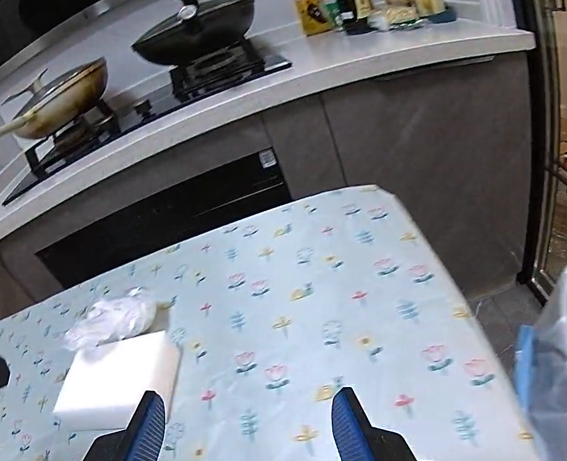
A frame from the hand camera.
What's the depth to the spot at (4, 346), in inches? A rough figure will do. 17 inches.
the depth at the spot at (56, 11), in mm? 913 millimetres.
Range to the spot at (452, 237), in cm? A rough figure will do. 95 centimetres.
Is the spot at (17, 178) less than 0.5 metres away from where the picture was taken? No.
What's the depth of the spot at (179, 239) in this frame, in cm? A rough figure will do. 84 centimetres.
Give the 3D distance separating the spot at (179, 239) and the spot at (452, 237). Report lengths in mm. 682 millimetres.
